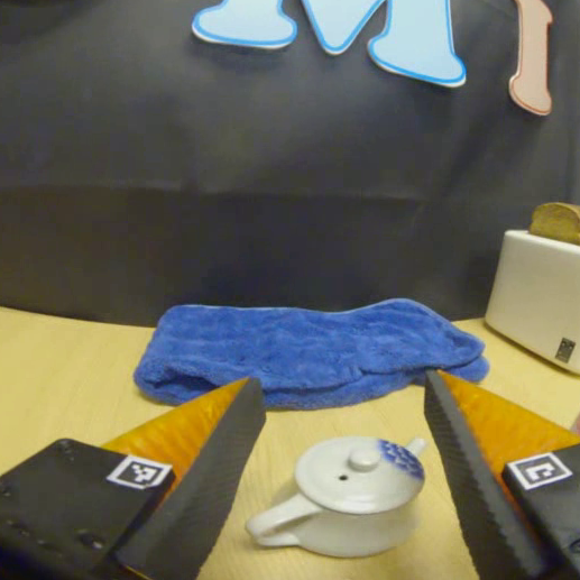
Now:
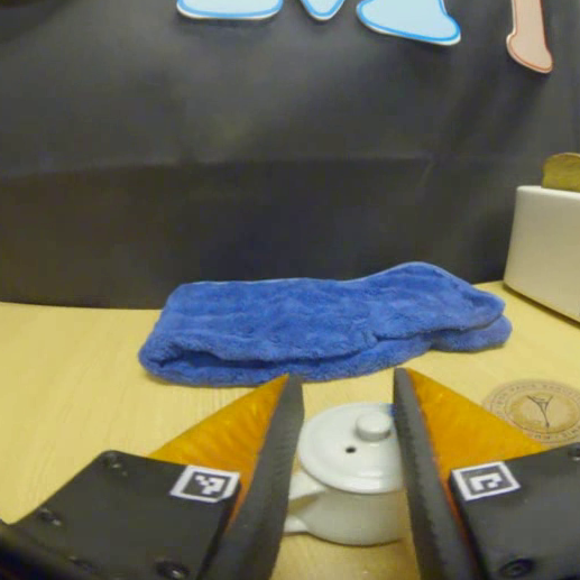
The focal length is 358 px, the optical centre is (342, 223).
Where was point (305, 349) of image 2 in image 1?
[295, 380]
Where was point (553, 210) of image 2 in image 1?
[538, 257]
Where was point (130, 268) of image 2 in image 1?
[124, 286]
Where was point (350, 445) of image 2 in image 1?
[343, 474]
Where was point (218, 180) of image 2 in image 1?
[218, 207]
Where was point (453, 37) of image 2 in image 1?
[459, 79]
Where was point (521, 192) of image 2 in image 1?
[508, 236]
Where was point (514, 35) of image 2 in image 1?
[517, 77]
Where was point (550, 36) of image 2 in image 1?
[552, 77]
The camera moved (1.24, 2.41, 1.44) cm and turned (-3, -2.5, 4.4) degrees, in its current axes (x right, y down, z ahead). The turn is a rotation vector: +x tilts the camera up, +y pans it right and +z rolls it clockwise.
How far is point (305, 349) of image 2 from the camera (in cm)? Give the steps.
In image 1: (295, 380)
Lens distortion: too large to triangulate
Estimated depth: about 27.4 cm
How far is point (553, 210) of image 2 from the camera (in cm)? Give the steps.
In image 1: (538, 257)
Lens distortion: too large to triangulate
Estimated depth: about 39.1 cm
